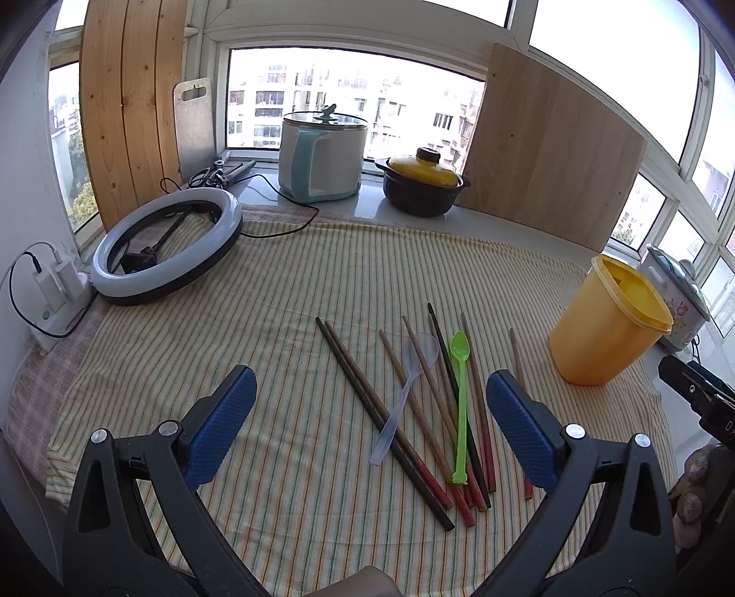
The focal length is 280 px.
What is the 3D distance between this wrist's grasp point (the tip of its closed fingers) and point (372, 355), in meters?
0.154

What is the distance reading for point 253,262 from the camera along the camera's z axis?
347 mm

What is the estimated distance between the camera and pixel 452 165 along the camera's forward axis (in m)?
0.650

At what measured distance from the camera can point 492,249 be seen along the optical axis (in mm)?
482

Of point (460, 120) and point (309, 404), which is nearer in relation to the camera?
point (309, 404)

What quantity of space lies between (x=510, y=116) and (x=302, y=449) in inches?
26.96

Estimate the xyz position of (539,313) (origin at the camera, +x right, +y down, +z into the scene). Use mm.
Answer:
(261, 36, 377)

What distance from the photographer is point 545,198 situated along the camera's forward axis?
0.589 metres

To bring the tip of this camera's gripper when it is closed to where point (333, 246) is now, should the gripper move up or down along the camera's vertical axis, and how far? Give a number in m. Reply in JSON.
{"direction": "up", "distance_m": 0.097}

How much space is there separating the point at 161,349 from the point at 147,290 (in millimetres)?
70

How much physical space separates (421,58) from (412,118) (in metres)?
0.161

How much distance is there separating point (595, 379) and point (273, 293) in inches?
16.71

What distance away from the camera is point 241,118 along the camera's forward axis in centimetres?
57.9

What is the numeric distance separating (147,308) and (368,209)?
406mm

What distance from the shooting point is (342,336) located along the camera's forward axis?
0.957 ft

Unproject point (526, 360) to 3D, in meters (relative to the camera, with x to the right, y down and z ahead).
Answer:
(0.197, 0.088, 0.306)

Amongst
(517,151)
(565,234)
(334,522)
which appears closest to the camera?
(334,522)

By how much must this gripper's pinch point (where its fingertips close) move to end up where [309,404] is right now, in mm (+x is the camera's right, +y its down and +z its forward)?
(-51, 65, 99)

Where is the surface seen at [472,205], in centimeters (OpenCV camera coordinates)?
(24.6, -20.1, 61.9)

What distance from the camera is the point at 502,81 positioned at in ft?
1.407

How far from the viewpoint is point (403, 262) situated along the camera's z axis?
1.332 ft

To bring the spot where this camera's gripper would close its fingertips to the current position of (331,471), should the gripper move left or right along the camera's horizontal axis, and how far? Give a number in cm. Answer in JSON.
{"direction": "left", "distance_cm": 2.9}

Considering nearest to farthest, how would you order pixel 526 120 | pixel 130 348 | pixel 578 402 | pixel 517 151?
pixel 130 348 < pixel 578 402 < pixel 526 120 < pixel 517 151

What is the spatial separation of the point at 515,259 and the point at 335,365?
0.395 meters

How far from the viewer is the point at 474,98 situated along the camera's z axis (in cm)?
53.1

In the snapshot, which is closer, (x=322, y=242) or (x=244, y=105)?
(x=322, y=242)
